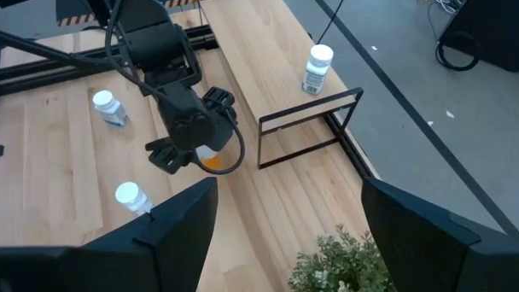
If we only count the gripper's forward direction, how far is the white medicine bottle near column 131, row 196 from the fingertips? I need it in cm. 31.5
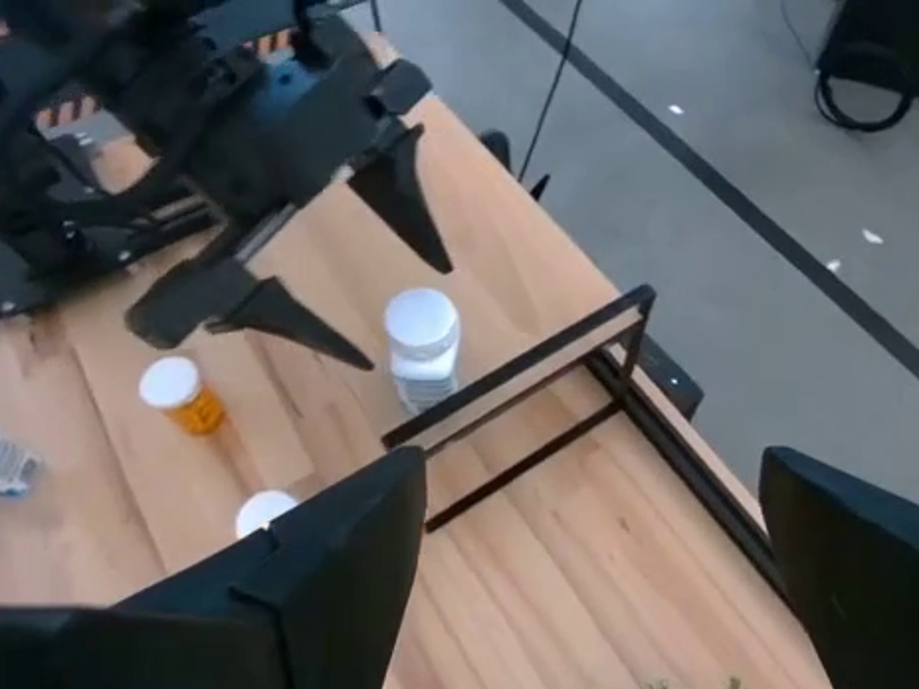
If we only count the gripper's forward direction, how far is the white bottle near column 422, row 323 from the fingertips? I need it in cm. 24.2
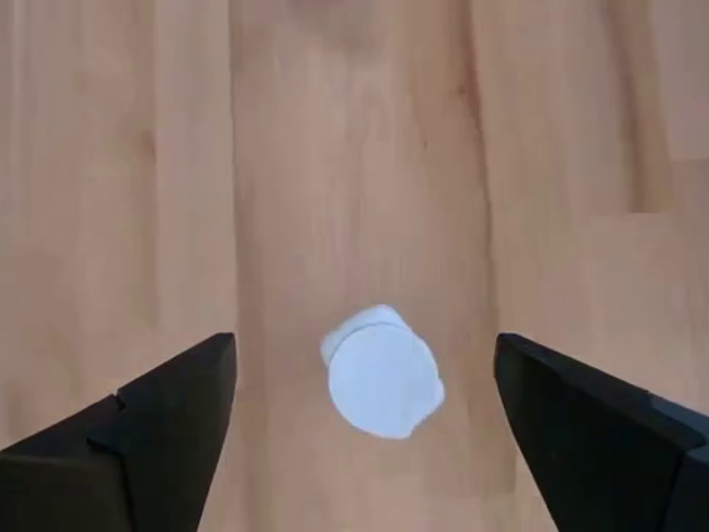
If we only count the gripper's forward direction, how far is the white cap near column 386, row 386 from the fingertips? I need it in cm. 4.6
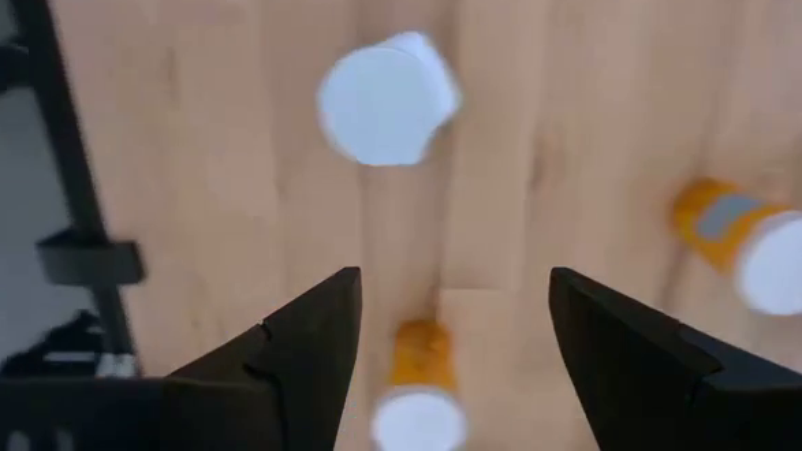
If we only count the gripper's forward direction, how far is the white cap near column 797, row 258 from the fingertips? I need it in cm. 6.3
